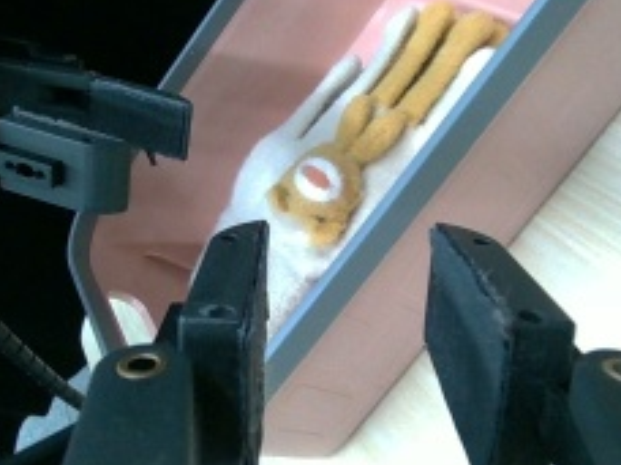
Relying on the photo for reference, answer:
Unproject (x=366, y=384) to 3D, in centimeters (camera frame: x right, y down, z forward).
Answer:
(2.3, 6.5, 25.3)

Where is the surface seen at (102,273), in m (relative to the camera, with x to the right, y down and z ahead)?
(-0.118, 0.023, 0.332)

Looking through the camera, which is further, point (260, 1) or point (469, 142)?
point (260, 1)

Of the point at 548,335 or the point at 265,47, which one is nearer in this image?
the point at 548,335

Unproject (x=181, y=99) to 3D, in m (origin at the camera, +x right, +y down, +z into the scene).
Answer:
(-0.048, -0.050, 0.219)

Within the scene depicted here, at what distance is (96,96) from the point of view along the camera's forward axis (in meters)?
0.222

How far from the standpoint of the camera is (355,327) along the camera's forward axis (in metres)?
0.224

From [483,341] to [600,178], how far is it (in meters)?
0.195

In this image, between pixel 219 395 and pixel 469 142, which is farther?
pixel 469 142

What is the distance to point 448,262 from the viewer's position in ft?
0.313

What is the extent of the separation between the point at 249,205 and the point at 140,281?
92 mm

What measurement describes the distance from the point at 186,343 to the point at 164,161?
0.297 metres

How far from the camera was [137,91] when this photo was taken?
218 millimetres

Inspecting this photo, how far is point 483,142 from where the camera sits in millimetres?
207

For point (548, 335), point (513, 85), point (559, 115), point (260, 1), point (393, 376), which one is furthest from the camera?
point (260, 1)

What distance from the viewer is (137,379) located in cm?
6.6

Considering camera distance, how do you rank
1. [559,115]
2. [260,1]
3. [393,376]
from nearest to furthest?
1. [559,115]
2. [393,376]
3. [260,1]

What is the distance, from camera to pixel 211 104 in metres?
0.351

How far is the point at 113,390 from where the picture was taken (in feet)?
0.210

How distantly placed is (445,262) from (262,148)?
0.230 m

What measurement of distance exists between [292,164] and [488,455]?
21.7 cm

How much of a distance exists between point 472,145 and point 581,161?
0.271ft

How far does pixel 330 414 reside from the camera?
0.250m
